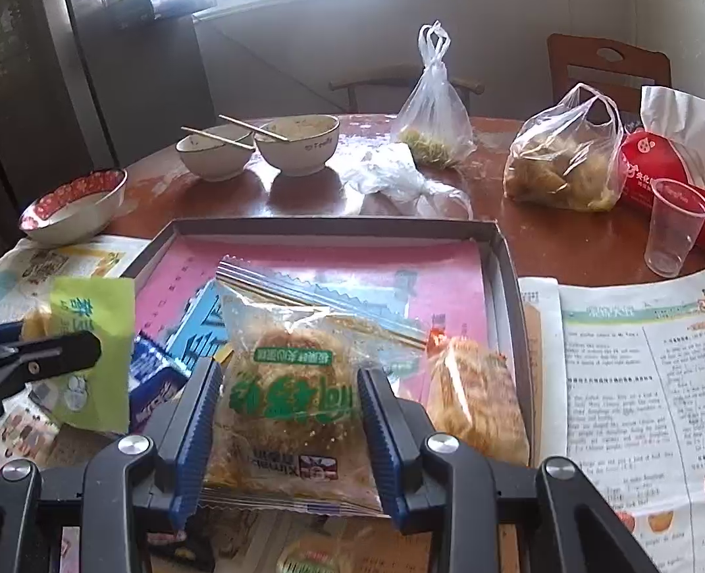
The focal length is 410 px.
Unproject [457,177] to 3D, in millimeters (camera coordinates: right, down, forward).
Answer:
(131, -130, 471)

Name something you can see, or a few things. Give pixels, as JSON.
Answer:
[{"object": "newspaper", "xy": [677, 396]}]

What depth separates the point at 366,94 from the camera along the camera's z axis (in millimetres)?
1213

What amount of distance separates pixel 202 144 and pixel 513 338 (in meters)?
0.496

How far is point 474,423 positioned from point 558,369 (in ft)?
0.388

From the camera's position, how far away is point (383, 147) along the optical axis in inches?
17.07

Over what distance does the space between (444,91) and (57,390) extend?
48.8 centimetres

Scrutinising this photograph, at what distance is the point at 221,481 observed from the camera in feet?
0.354

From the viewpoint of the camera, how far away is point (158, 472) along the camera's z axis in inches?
2.76

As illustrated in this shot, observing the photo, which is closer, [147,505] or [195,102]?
[147,505]

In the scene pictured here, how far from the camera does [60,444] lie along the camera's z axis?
213 millimetres

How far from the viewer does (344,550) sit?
153 mm

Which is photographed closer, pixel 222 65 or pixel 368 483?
pixel 368 483

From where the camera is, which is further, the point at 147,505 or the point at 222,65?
the point at 222,65

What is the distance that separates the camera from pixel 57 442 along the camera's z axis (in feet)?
0.703

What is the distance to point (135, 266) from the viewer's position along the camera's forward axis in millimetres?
314

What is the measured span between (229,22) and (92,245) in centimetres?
109.3

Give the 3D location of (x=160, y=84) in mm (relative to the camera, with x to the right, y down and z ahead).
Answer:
(-552, -598, 987)
